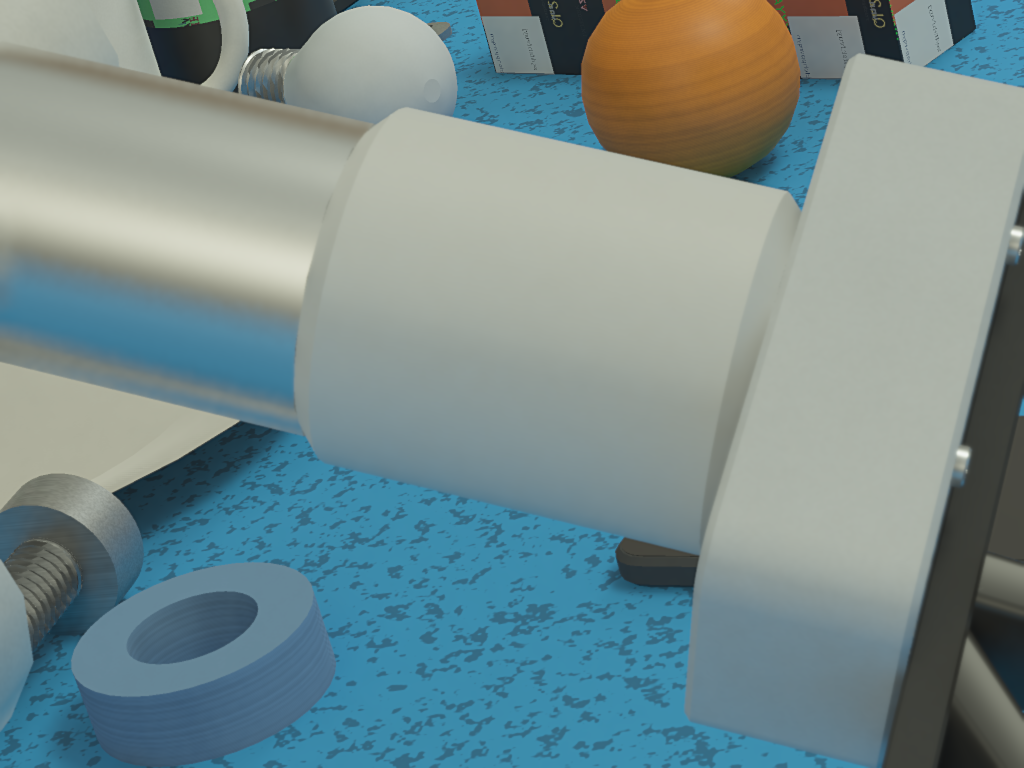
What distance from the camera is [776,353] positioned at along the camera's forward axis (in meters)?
0.332

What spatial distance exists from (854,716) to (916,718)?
0.016 metres

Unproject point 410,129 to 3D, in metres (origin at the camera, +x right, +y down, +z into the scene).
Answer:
(-0.013, -0.032, 0.352)

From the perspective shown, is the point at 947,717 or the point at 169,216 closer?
the point at 947,717

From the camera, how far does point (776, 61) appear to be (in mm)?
854

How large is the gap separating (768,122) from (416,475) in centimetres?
51.8

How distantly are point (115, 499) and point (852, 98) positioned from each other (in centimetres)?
38.2

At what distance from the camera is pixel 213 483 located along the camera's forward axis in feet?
2.526

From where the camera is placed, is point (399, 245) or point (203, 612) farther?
point (203, 612)

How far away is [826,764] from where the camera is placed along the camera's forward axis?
0.564m

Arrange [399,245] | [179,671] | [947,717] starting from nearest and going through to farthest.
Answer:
[947,717] < [399,245] < [179,671]

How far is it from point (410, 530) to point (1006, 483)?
159 mm

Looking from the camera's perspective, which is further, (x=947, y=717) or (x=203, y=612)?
(x=203, y=612)

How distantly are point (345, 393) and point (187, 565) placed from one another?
389 mm

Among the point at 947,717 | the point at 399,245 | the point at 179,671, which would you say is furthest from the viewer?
the point at 179,671

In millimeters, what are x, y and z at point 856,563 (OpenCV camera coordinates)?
(39, 20, 316)

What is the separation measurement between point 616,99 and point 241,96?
49.9 cm

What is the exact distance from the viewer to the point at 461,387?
1.117 feet

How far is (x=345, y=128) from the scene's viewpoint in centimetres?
35.7

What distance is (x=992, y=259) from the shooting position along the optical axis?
33.9 cm

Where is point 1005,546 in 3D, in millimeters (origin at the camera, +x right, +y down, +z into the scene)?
(108, 35, 609)

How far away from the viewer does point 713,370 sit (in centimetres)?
33.3

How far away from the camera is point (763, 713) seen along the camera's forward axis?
13.34 inches
